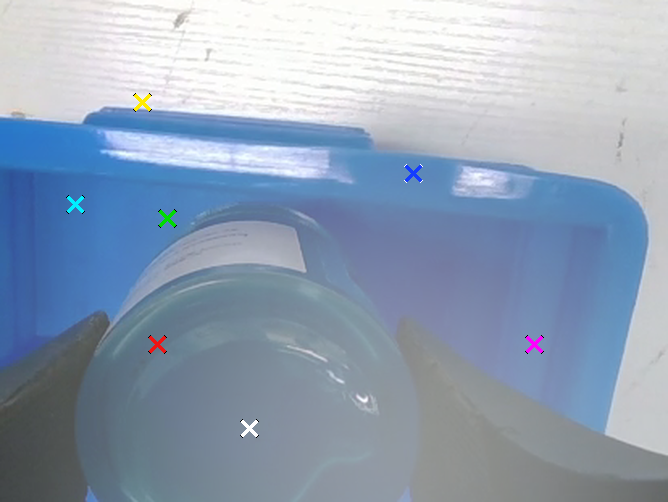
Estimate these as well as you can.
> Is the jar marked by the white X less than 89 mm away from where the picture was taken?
no
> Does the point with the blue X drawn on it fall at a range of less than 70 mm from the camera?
no
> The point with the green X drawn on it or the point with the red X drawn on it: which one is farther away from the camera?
the point with the green X drawn on it
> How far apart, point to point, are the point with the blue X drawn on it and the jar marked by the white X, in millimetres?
67 mm
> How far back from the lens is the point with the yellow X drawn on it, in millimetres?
226 mm
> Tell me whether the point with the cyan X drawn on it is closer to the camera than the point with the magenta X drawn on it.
no
